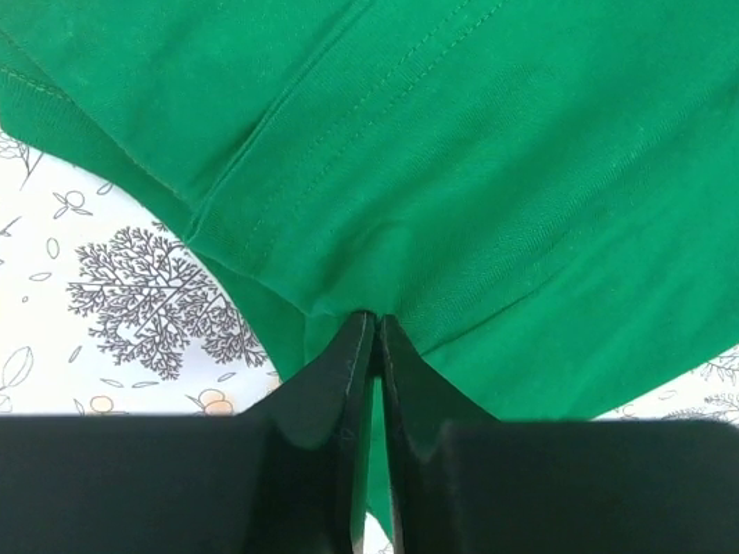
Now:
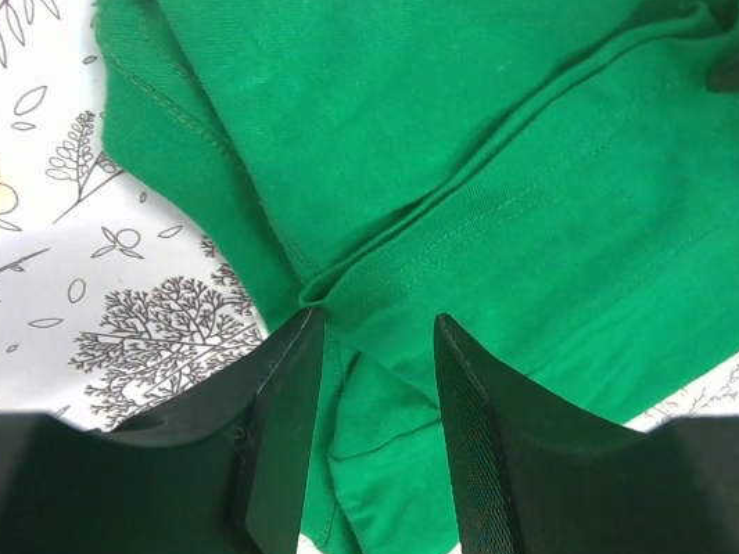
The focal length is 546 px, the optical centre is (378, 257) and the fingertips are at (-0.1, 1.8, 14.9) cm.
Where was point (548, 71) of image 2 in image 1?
out of view
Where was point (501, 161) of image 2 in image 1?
[332, 58]
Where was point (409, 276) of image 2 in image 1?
[291, 198]
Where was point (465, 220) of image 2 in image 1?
[323, 130]
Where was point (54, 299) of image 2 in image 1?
[40, 257]
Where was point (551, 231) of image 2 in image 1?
[443, 125]
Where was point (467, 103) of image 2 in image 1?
[300, 7]
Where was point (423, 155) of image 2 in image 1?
[260, 72]
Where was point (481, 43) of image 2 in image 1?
out of view
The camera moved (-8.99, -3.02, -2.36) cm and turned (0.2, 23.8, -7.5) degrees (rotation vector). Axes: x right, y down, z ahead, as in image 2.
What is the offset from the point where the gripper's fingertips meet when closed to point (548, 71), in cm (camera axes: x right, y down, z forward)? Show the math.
Match in image 1: out of view, so can't triangulate
Depth ~ 15.4 cm
Right of the camera = (x - centre x) * depth / focal length = (548 - 378) * 15.4 / 546 = 4.8 cm
Down from the camera = (y - centre y) * depth / focal length = (71 - 257) * 15.4 / 546 = -5.2 cm
From the fingertips = (right, down, depth) - fingertips = (4.8, -5.2, 15.4) - (-0.1, 1.8, 14.9) = (4.9, -7.0, 0.5) cm
Between the fingers? no
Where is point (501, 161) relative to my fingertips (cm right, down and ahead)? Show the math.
Match in image 1: (332, 58)
Lens distortion: small
Corrected for the turn = (332, 58) rotated by (-0.2, -23.8, 7.5) degrees = (113, 15)
Disparity in x = 113 - 501 = -388 px
Pixels from centre = 113 - 378 = -265 px
Depth = (focal length * move right - pixels from centre * move ahead) / disparity = (546 * (-8.99) - (-265) * (-2.36)) / (-388) = (-4908.54 - 625.4) / (-388) = -5533.94 / (-388) = 14.3 cm
Right of the camera = (x - centre x) * depth / focal length = (501 - 378) * 14.3 / 546 = 3.2 cm
Down from the camera = (y - centre y) * depth / focal length = (161 - 257) * 14.3 / 546 = -2.5 cm
From the fingertips = (right, down, depth) - fingertips = (3.2, -2.5, 14.3) - (-0.1, 1.8, 14.9) = (3.3, -4.3, -0.6) cm
Between the fingers? no
